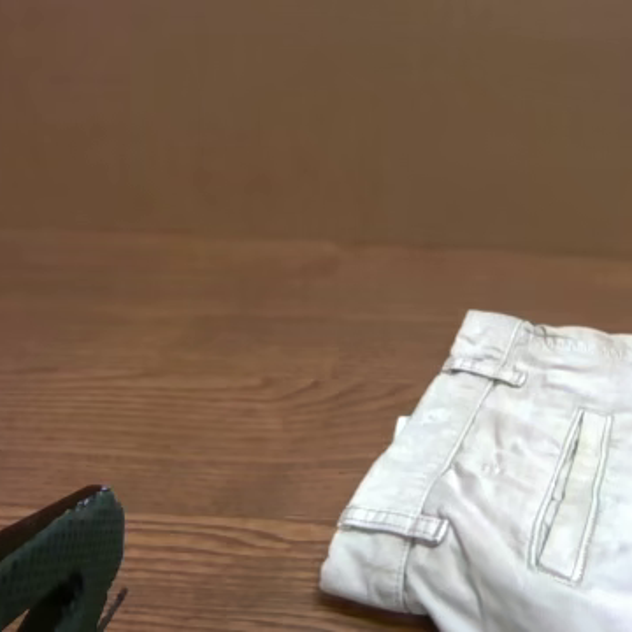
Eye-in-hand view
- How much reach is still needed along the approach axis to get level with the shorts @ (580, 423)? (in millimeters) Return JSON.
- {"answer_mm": 197}
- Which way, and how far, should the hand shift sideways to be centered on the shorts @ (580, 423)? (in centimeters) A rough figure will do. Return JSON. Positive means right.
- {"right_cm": 11}
